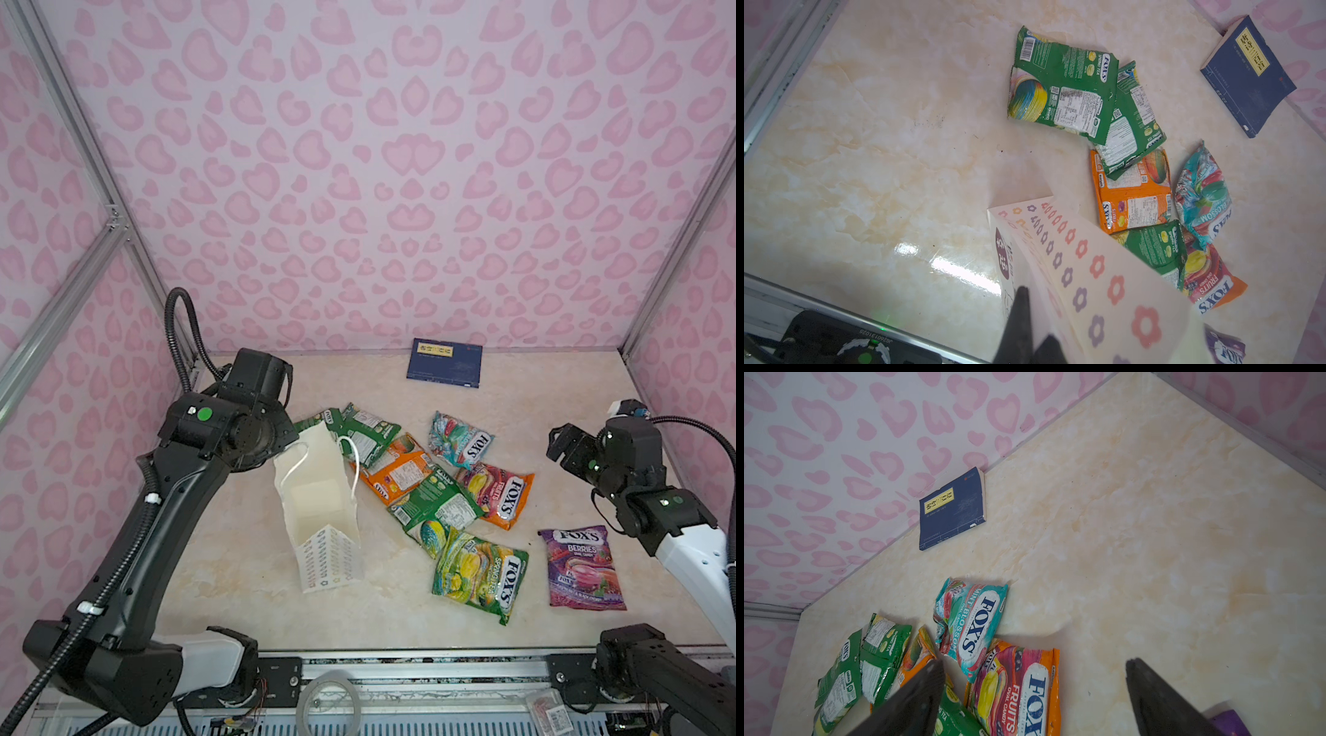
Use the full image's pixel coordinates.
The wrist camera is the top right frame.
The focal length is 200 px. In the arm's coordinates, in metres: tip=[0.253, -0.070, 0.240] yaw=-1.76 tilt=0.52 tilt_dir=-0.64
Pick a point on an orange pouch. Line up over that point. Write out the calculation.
Orange pouch: at (1134, 202)
Going straight down, the gripper lands at: (989, 217)
Gap right in the image ≈ 0.237 m
Gap up in the image ≈ 0.016 m
Image right, in the arm's axes = (cos(yaw), sin(yaw)) = (cos(-1.76), sin(-1.76)) = (-0.188, -0.982)
Image up, in the arm's axes = (-sin(yaw), cos(yaw)) = (0.982, -0.188)
Move = gap right * image right + gap up * image up = 0.237 * (-0.188, -0.982) + 0.016 * (0.982, -0.188) = (-0.029, -0.236) m
Target = tip + move = (0.253, -0.070) + (-0.029, -0.236) = (0.224, -0.306) m
Length of the move = sqrt((-0.029)^2 + (-0.236)^2) = 0.238 m
Lined up before the move (within 0.02 m)? 0.238 >= 0.02, so no
